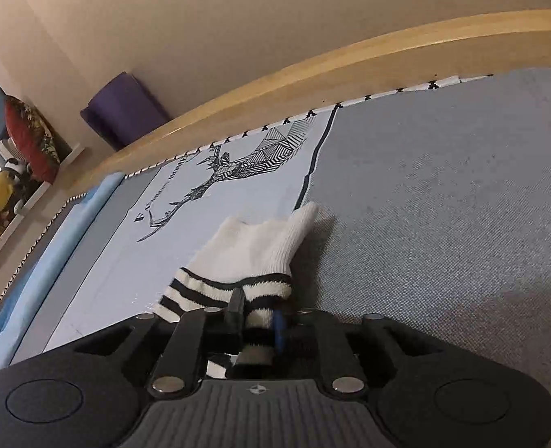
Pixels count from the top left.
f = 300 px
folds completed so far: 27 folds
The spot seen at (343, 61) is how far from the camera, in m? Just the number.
0.254
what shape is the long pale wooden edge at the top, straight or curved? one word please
curved
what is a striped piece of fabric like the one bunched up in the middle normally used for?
making clothes or covering things
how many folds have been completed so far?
27 folds have been completed so far.
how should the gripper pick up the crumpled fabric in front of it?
pinch the raised fold and lift gently
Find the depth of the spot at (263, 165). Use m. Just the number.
0.275
